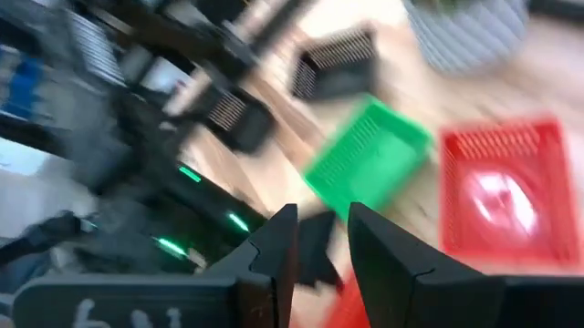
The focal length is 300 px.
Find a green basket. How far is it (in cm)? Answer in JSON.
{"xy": [366, 164], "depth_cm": 45.9}
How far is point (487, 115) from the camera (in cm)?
39.3
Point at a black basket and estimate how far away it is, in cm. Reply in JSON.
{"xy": [335, 66], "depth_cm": 57.2}
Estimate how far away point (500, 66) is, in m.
0.405
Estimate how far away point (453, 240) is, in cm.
34.5
